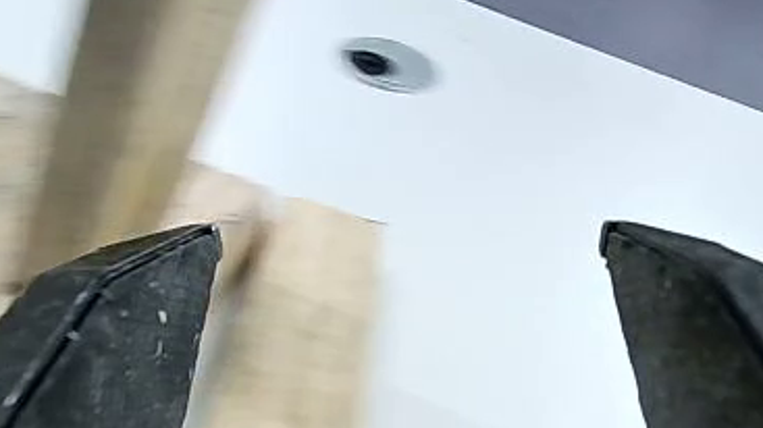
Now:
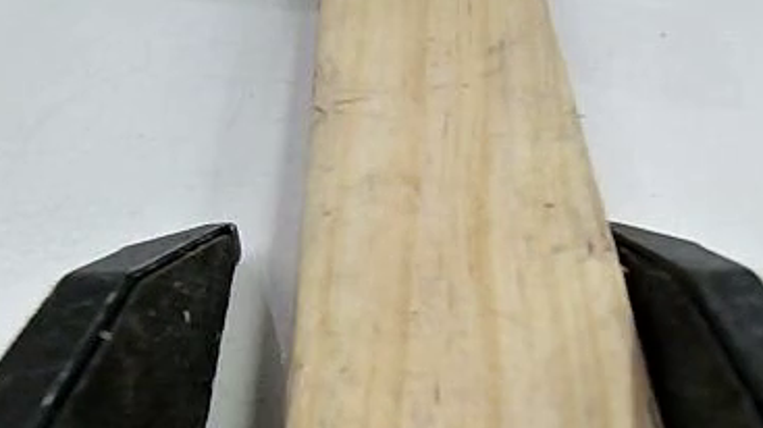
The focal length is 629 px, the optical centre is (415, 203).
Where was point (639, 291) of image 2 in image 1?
on the gripper
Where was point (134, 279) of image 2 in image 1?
on the gripper
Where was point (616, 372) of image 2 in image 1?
out of view
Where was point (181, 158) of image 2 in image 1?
out of view
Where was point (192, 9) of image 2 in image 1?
out of view
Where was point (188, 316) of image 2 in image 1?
on the gripper
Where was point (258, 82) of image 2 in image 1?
out of view
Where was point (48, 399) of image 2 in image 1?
on the gripper
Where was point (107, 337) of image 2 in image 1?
on the gripper
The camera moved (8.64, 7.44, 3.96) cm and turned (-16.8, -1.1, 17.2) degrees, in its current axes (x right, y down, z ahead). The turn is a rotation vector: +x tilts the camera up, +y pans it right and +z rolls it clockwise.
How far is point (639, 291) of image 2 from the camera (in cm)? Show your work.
Match in image 1: it moves with the camera, so can't triangulate
Depth ≈ 7.8 cm
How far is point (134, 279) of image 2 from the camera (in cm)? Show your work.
Match in image 1: it moves with the camera, so can't triangulate
Depth ≈ 7.1 cm
